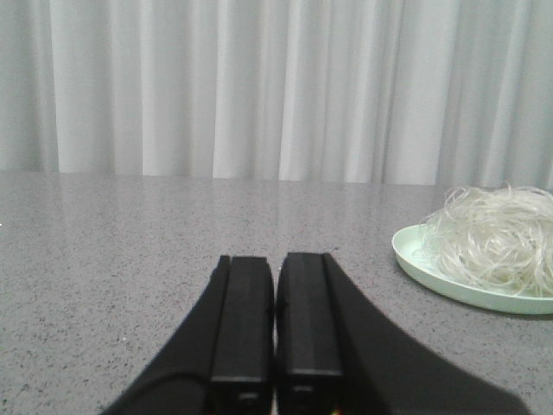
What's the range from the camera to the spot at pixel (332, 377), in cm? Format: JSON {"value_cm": 7.5}
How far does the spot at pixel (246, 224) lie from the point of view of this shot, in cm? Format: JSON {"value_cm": 54.9}
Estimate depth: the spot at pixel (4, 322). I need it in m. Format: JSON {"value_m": 0.312}
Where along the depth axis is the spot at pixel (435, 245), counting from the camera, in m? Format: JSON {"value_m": 0.436}
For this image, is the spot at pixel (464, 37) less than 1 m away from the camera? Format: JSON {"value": true}
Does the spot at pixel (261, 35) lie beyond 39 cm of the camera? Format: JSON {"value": true}
